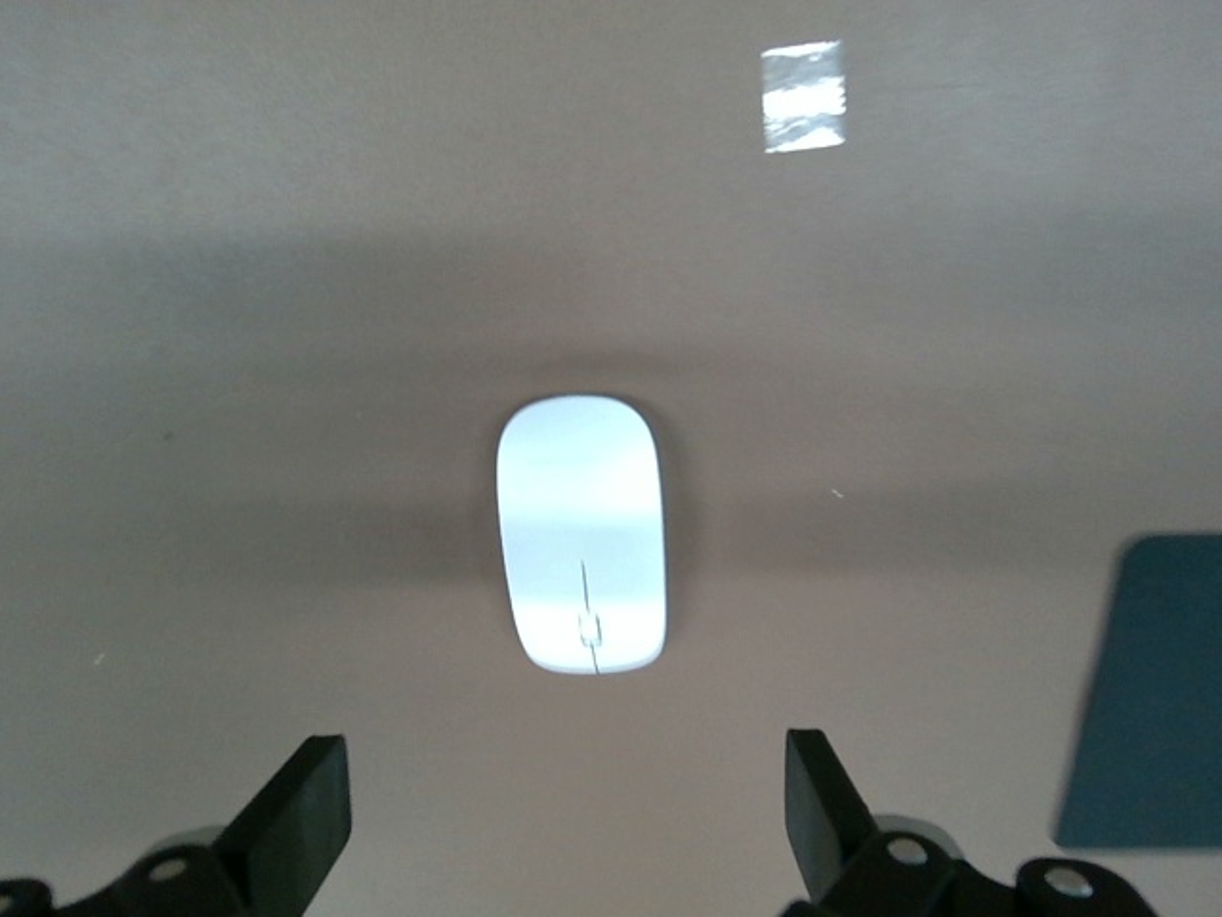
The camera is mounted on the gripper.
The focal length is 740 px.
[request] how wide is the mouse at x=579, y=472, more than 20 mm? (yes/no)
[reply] yes
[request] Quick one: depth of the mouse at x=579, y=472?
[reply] About 26.6 cm from the camera.
